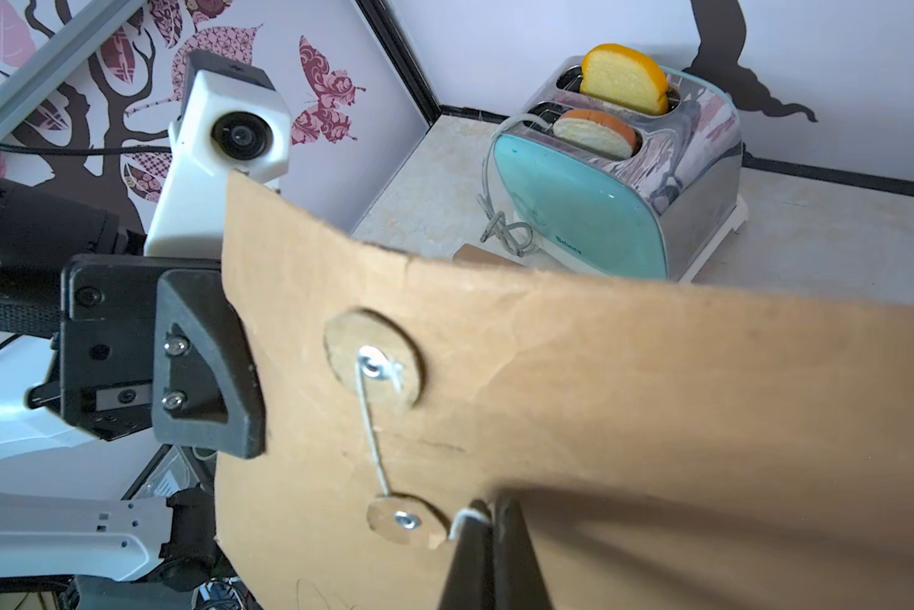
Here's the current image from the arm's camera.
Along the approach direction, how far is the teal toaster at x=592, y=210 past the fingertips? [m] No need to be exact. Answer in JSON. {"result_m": 0.37}
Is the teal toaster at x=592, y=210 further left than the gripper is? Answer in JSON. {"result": false}
